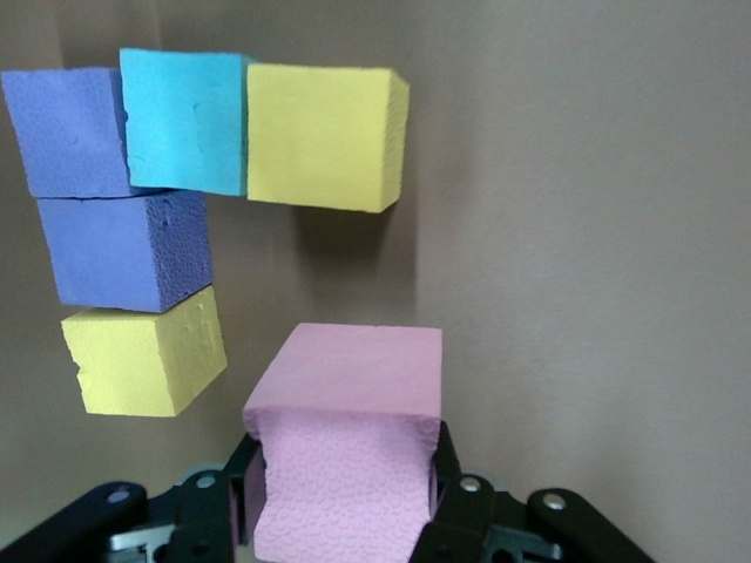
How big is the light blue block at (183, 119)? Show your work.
True size ≈ 5.9 cm
Edge pixels: (180, 188), (186, 53)
Apparent size = √((186 − 180)² + (188 − 53)²) = 135 px
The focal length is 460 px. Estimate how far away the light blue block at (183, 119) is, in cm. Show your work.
Depth = focal length × true size ÷ apparent size = 460 × 5.9 ÷ 135 = 20.1 cm
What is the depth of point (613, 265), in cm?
24.9
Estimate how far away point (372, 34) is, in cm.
23.6
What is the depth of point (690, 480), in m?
0.278
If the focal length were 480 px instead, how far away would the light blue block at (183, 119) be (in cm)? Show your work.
Depth = focal length × true size ÷ apparent size = 480 × 5.9 ÷ 135 = 21.0 cm
